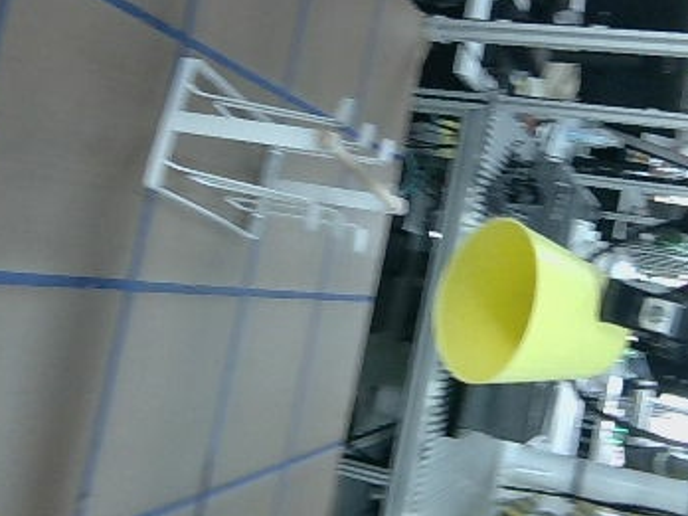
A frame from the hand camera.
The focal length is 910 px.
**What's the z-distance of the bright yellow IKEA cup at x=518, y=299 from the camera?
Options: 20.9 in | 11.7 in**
20.9 in

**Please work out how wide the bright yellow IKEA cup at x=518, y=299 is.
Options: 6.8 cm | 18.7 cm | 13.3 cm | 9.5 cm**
9.5 cm

